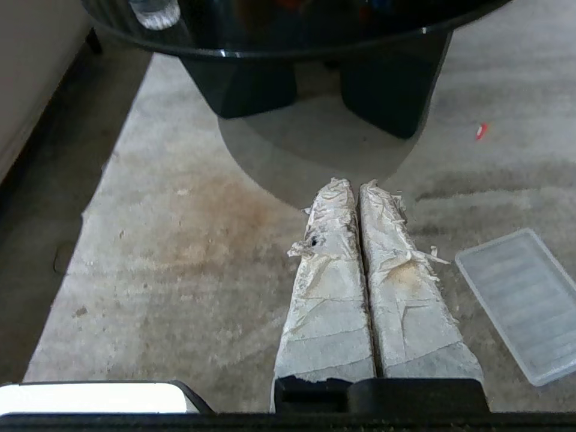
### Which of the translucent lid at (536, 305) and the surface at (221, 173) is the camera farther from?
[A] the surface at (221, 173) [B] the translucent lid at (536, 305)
[A] the surface at (221, 173)

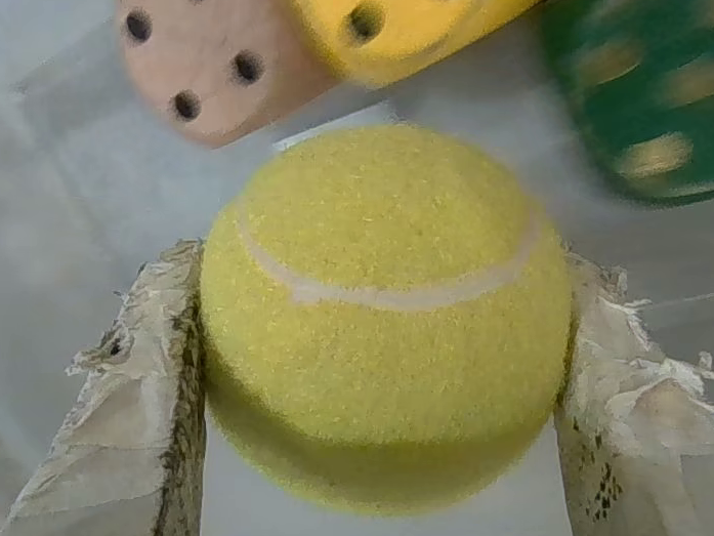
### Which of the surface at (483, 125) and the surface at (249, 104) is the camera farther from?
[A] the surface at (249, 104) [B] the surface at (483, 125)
[B] the surface at (483, 125)

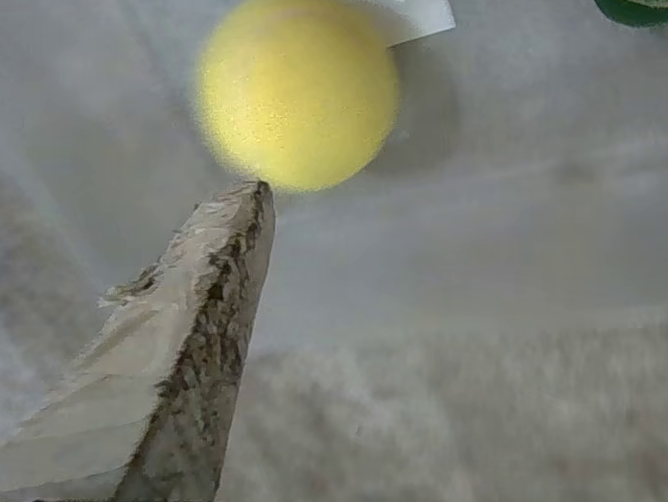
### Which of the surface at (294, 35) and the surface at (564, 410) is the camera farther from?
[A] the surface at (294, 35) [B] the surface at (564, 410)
[B] the surface at (564, 410)

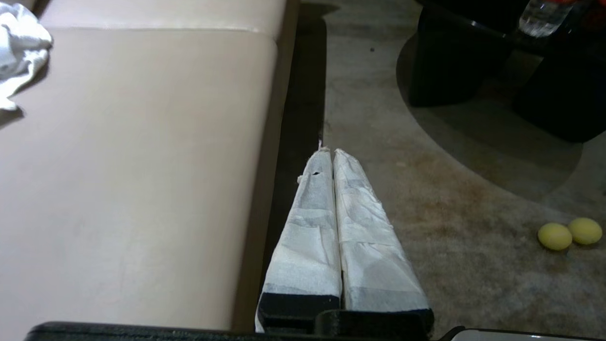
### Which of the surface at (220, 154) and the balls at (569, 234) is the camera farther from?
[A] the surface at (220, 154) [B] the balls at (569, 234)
[B] the balls at (569, 234)

